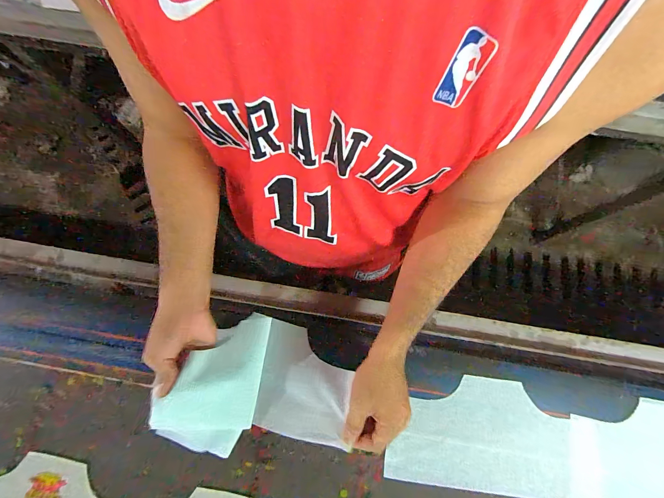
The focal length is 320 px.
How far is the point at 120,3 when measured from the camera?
0.205 metres

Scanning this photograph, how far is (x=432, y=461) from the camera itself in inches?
18.26

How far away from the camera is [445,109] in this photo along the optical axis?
0.204 meters

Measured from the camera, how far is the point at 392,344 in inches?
16.15

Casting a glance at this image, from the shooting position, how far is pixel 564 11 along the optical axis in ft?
0.498

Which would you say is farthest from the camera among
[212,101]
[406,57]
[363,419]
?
[363,419]

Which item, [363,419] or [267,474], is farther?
[267,474]

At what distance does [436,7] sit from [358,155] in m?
0.114

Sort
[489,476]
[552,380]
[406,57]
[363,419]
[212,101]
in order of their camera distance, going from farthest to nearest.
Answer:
[552,380] > [489,476] > [363,419] > [212,101] > [406,57]

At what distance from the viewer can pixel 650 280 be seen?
132.4cm

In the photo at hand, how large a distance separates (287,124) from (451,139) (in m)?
0.127

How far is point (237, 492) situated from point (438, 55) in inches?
22.49

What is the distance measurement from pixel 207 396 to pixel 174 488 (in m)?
0.149

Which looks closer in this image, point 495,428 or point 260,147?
point 260,147

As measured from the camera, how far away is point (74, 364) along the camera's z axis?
19.47 inches

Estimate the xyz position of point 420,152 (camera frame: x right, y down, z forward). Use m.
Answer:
(0.067, -0.073, 0.241)

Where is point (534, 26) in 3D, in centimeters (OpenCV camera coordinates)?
(10.2, -11.2, 15.9)

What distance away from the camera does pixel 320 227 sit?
0.384m

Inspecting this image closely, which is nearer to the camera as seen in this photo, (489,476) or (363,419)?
(363,419)

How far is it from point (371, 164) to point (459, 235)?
0.191 meters

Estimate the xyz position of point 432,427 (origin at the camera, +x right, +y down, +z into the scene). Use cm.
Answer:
(15.2, 27.1, 47.9)

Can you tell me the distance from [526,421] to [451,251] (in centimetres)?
30.0

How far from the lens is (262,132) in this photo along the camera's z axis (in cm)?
26.3
